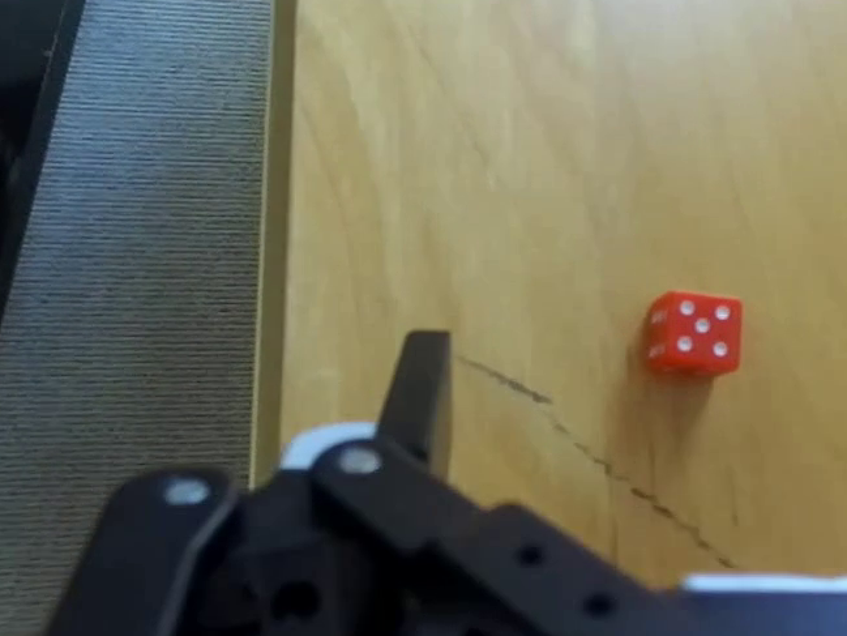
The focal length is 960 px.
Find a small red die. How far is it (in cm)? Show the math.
Pixel: (692, 338)
Opposite edges: (647, 329), (740, 337)
Apparent size = sqrt((740 - 647)^2 + (337 - 329)^2) = 93 px
True size ≈ 2.0 cm
Depth = focal length * true size / apparent size = 960 * 2.0 / 93 = 20.6 cm
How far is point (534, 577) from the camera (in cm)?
8.7
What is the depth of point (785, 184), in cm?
22.2
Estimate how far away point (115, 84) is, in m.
0.986
